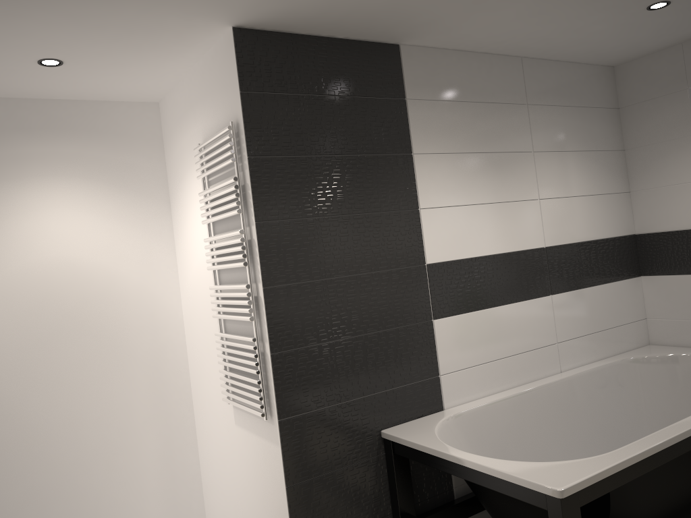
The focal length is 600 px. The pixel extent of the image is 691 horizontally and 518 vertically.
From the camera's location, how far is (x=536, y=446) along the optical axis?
3.13 meters

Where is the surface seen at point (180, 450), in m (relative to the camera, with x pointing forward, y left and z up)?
(3.46, 0.95, -1.22)

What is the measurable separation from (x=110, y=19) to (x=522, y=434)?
8.95 feet

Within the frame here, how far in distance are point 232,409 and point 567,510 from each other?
1.64 metres

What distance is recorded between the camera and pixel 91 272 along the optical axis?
10.8 ft

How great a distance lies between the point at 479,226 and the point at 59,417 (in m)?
2.44

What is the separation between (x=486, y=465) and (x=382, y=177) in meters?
1.37

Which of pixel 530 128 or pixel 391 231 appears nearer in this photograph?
pixel 391 231

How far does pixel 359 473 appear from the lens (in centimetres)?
269

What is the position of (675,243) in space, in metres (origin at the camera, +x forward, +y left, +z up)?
(3.73, -2.06, -0.03)

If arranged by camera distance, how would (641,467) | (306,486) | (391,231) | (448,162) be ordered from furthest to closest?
1. (448,162)
2. (391,231)
3. (306,486)
4. (641,467)

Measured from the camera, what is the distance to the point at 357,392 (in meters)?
2.72

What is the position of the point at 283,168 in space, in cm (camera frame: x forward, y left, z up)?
(262, 27, 31)

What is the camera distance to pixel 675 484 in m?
2.43

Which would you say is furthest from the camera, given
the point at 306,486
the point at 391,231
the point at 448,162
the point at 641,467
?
the point at 448,162

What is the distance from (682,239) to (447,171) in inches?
66.5

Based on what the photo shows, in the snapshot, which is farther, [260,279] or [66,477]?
[66,477]

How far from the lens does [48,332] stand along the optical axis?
315cm

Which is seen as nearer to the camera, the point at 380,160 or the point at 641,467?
the point at 641,467

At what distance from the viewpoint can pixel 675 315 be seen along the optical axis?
377 centimetres

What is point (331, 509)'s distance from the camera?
8.55ft

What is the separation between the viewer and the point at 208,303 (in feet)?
10.2

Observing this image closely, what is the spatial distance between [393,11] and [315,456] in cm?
196
